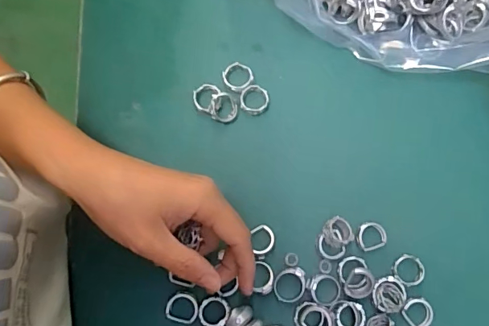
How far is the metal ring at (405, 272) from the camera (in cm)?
35.3
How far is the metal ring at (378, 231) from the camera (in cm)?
35.9
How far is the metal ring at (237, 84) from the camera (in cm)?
37.9
